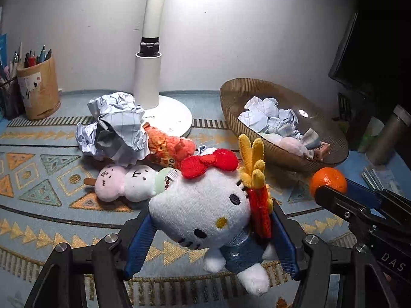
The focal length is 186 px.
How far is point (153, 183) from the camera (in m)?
0.200
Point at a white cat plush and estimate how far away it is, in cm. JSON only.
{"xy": [203, 217], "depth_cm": 8.6}
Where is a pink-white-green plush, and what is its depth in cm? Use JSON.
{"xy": [128, 181], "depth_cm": 19.2}
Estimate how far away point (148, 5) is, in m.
0.202
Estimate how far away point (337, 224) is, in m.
0.234
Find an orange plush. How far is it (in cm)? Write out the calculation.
Position in the image: (170, 145)
Edge pixels: (158, 164), (169, 135)
Size in pixels = √((169 - 158)² + (164 - 135)²) = 31 px
Actual size ≈ 4.1 cm
Depth = focal length · actual size / size in pixels = 186 · 4.1 / 31 = 24.6 cm
